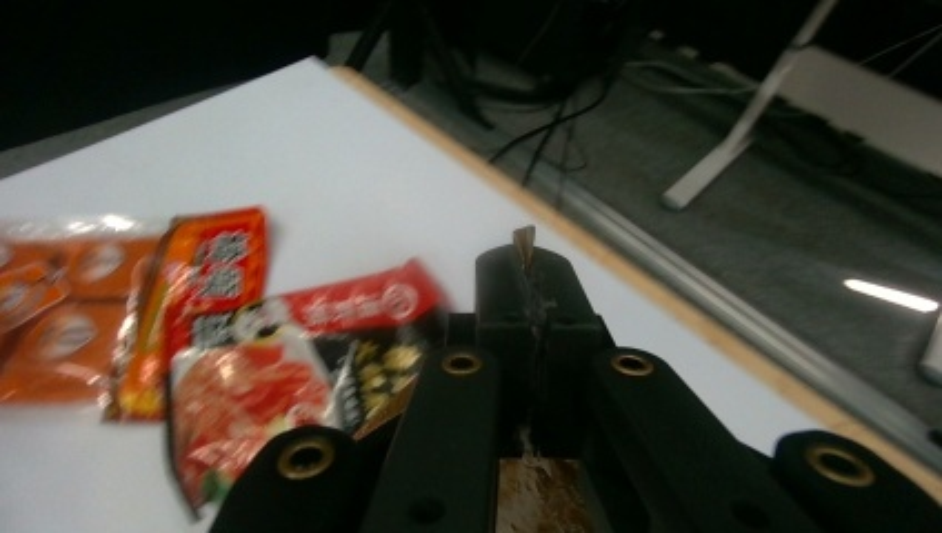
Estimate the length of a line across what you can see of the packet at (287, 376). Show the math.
Real span ≈ 20.5 cm
Opposite edges: (169, 434), (444, 300)
Span in pixels = √((444 − 169)² + (434 − 300)²) = 306 px
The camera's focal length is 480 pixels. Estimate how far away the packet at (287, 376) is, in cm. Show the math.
Distance = focal length × real span / span in pixels = 480 × 20.5 / 306 = 32.2 cm
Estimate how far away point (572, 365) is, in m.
0.080
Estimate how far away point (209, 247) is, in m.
0.416
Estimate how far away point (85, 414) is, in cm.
33.3
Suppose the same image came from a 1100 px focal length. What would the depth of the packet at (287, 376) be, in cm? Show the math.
Distance = focal length × real span / span in pixels = 1100 × 20.5 / 306 = 73.7 cm
